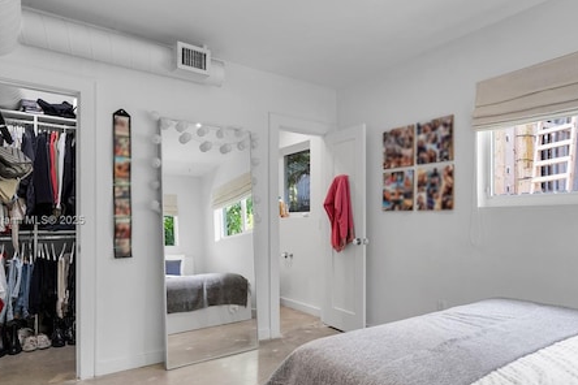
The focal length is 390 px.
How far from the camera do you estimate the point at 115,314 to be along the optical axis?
3.04m

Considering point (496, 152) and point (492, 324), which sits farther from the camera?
point (496, 152)

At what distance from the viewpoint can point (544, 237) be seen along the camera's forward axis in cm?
233

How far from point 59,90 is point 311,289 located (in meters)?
3.15

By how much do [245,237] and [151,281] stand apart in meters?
0.85

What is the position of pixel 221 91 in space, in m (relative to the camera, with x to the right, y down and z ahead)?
(-0.57, -0.88, 3.61)

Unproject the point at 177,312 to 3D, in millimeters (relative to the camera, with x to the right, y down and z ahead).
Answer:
(-887, 984, 3194)

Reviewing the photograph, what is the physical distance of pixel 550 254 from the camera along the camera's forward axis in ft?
7.52

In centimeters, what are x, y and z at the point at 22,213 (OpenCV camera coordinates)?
(-218, 19, 349)

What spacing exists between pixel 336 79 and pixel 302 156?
4.26ft

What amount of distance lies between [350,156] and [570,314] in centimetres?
241

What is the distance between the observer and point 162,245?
3233mm

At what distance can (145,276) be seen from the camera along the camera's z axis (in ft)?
10.4

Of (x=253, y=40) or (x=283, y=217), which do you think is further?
(x=283, y=217)

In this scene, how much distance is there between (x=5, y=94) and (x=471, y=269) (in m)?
4.24

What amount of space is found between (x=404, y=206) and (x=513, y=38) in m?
1.51

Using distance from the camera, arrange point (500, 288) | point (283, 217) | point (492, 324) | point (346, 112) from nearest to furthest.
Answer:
point (492, 324), point (500, 288), point (346, 112), point (283, 217)

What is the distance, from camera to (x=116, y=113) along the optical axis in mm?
3134

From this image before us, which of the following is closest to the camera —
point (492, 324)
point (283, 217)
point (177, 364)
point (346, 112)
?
point (492, 324)

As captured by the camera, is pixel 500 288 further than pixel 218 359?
No

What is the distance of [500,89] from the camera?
2635mm

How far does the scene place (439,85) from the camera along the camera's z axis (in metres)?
3.13

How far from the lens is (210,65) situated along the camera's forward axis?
331 cm
